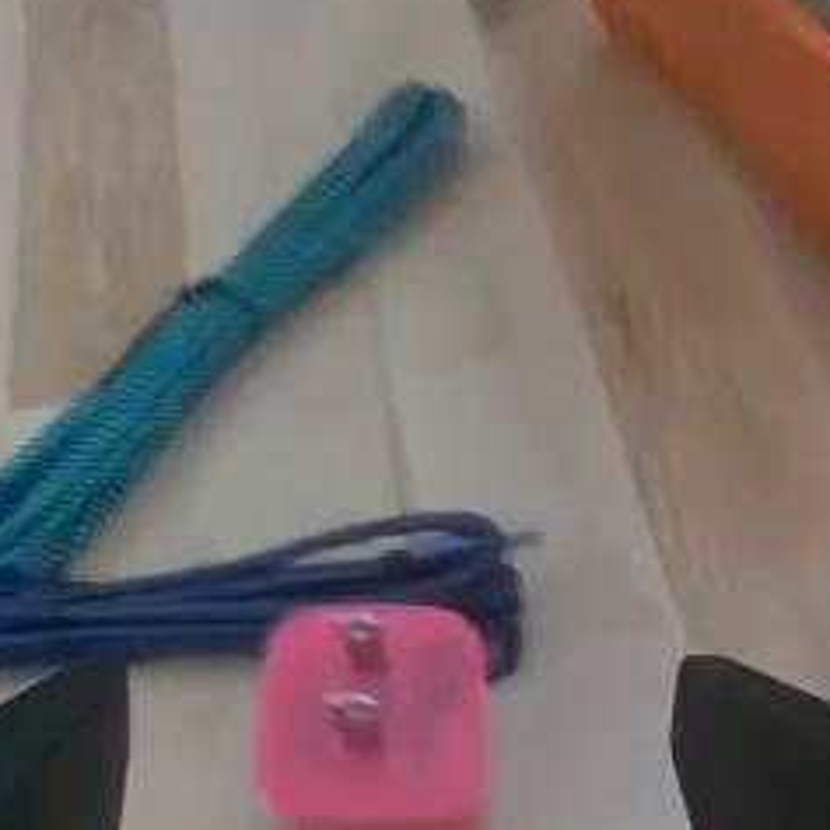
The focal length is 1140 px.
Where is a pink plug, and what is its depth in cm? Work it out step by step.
Location: (376, 670)
Endpoints: (257, 745), (485, 745)
Size in pixels = 485 − 257 = 228 px
Physical size ≈ 3.4 cm
Depth = focal length × physical size / size in pixels = 1140 × 3.4 / 228 = 17.0 cm
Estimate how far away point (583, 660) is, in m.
0.209
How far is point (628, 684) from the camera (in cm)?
20.5
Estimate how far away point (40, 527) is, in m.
0.234
